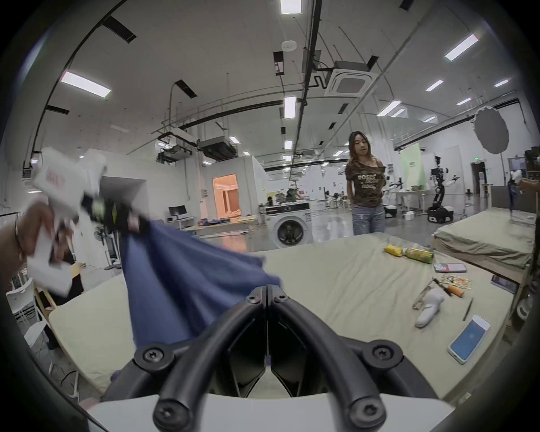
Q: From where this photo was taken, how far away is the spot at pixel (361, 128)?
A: ~674.8cm
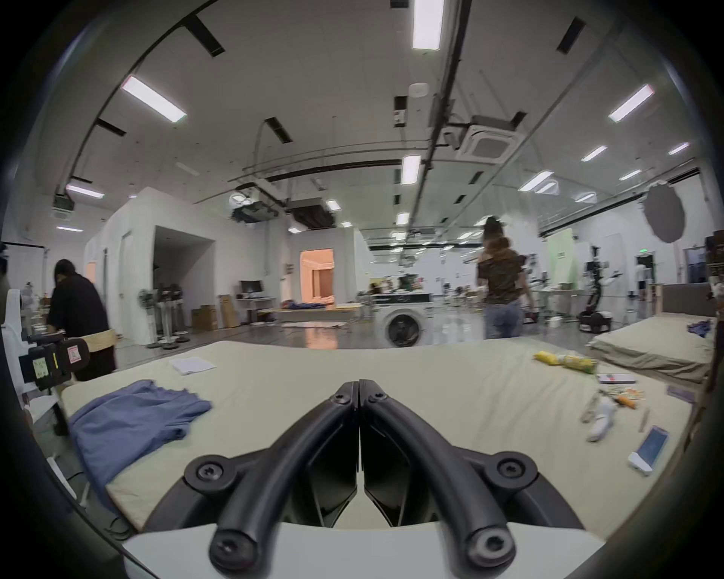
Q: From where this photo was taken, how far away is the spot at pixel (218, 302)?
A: ~469.9cm
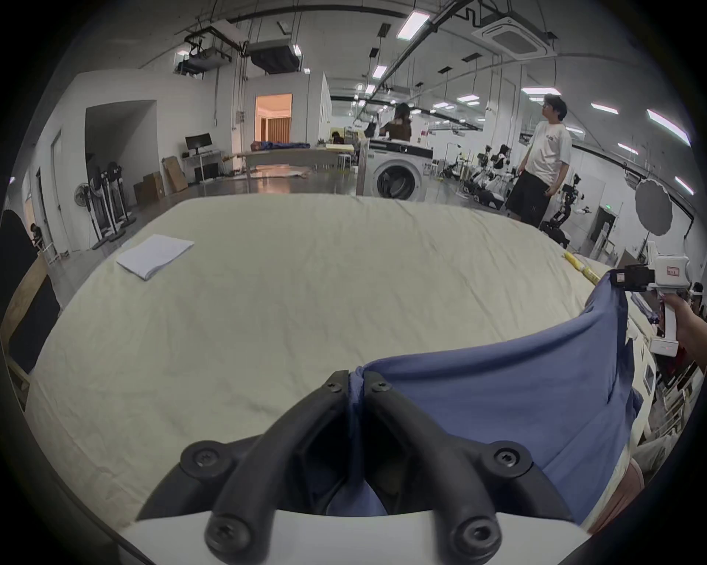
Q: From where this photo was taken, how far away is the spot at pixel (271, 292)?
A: ~30.6cm
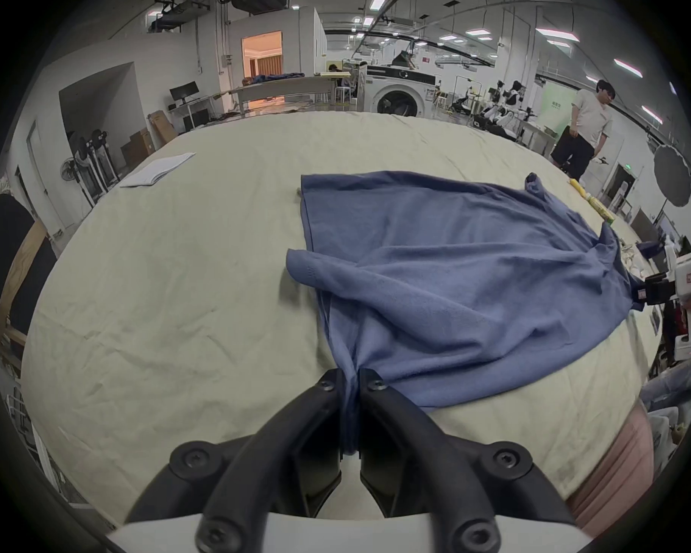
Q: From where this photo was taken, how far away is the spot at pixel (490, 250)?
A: ~21.2cm
